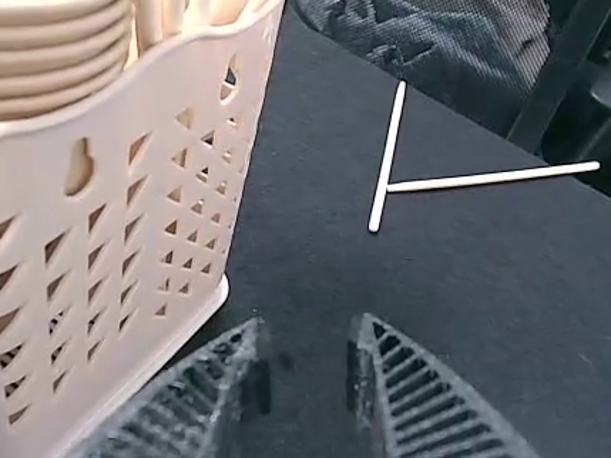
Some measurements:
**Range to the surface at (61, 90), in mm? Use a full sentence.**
In camera coordinates, the surface at (61, 90) has a depth of 139 millimeters.

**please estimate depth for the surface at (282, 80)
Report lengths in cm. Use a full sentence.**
From the lens, the surface at (282, 80) is about 48.4 centimeters away.

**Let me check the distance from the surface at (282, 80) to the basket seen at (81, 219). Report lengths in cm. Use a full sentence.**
Taking depth into account, the surface at (282, 80) and the basket seen at (81, 219) are 33.4 centimeters apart.

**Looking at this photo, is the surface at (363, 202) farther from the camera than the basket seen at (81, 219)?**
Yes

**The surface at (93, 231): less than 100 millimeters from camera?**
No

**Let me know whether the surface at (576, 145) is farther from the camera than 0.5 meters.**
Yes

